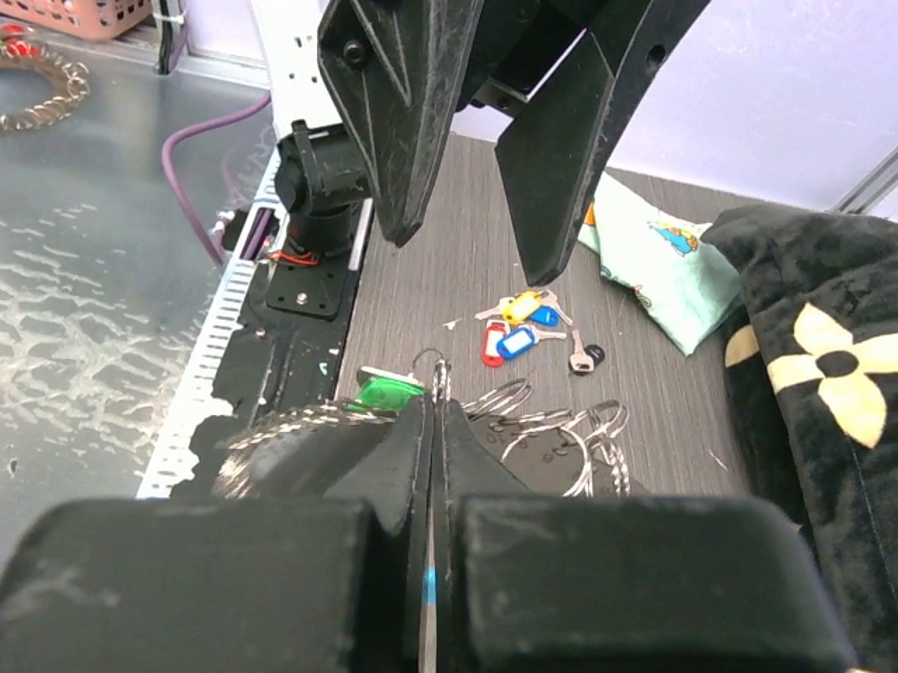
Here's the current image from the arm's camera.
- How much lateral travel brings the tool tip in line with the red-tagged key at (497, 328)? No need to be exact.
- About 6 cm to the right, I think.
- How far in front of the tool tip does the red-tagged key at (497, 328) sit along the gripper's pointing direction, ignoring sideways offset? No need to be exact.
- About 30 cm along the axis.
